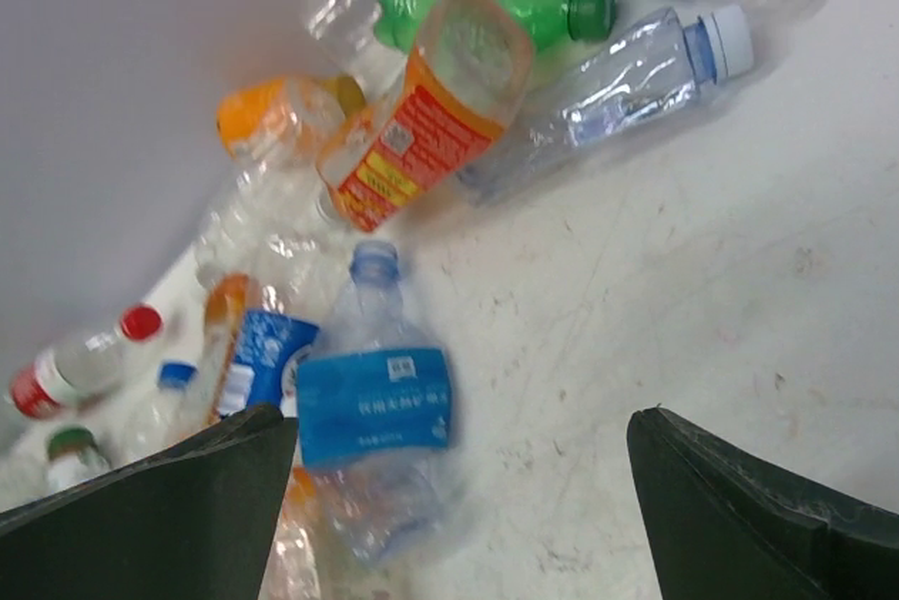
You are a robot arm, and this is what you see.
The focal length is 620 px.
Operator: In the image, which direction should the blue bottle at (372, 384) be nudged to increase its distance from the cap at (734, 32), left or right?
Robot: left
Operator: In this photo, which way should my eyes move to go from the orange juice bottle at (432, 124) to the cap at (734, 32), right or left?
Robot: right
